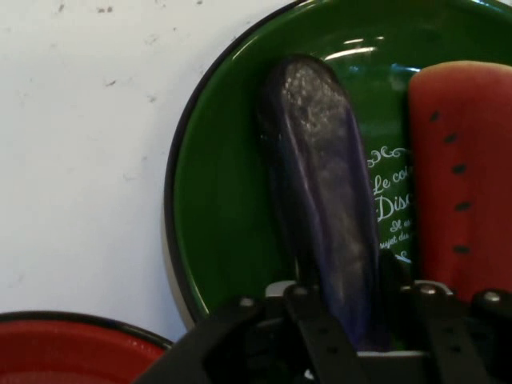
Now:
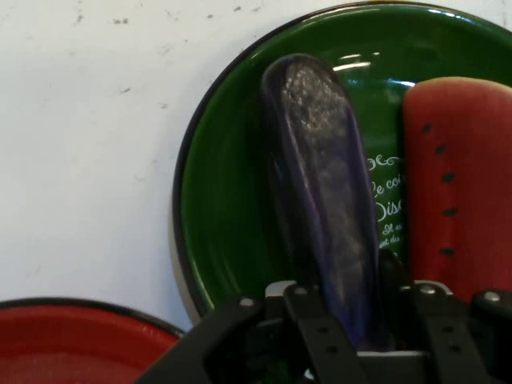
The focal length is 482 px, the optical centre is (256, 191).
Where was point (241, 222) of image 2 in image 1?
[238, 223]
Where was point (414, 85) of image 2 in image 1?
[420, 70]
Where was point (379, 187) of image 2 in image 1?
[385, 181]
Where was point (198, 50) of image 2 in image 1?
[188, 39]
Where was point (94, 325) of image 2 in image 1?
[81, 339]
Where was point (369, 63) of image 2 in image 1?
[371, 48]
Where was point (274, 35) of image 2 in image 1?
[269, 20]
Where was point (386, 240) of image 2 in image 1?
[394, 237]
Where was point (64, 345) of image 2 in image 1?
[50, 361]
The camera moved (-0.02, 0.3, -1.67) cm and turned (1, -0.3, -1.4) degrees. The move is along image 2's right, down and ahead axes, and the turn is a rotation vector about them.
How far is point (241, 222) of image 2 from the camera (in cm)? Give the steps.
In image 1: (238, 223)
Lens distortion: small
Without the rotation = (238, 223) rotated by (-1, 0.3, 1.4) degrees = (240, 231)
Disparity in y = 231 − 222 = 9 px, too small to triangulate
Depth ≈ 25.0 cm
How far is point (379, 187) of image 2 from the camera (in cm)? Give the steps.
In image 1: (385, 181)
Lens distortion: small
Without the rotation = (385, 181) rotated by (-1, 0.3, 1.4) degrees = (388, 193)
Disparity in x = 388 − 379 = 9 px, too small to triangulate
Depth ≈ 26.1 cm
